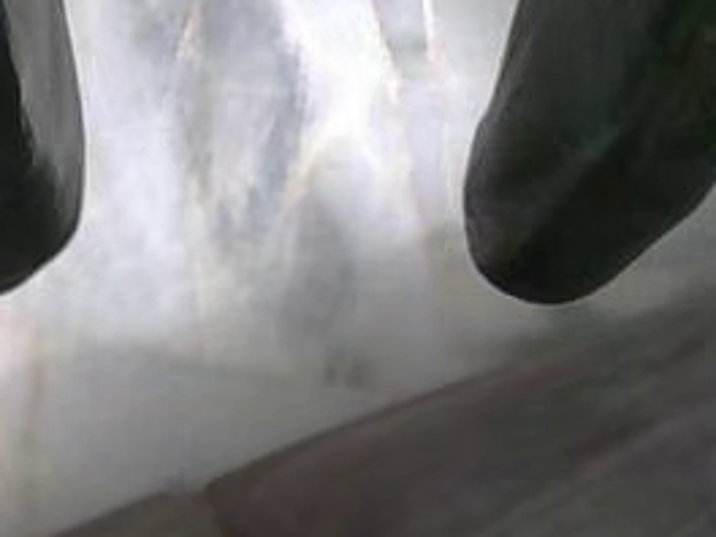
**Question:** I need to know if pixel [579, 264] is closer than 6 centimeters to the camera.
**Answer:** no

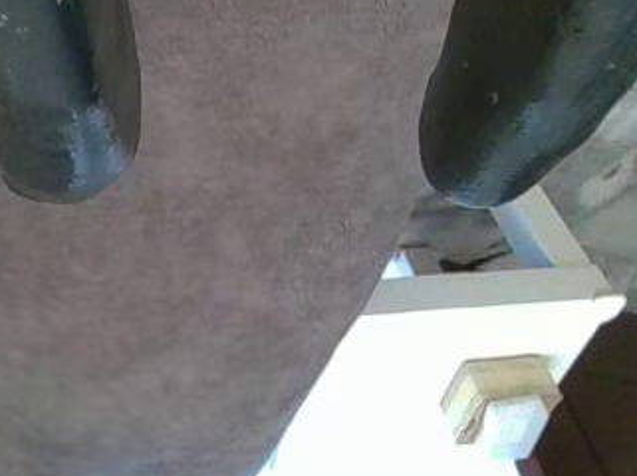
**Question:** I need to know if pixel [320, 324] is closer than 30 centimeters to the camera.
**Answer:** no

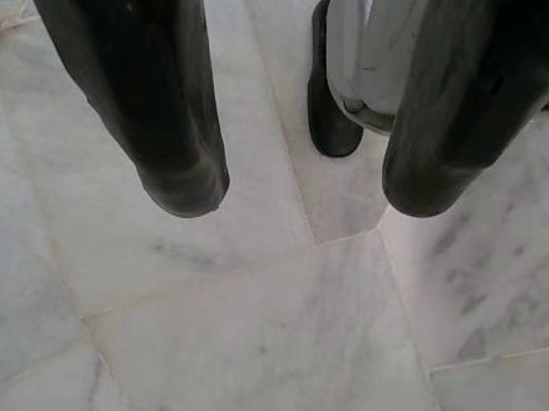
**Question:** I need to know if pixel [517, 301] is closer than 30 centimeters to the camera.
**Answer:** no

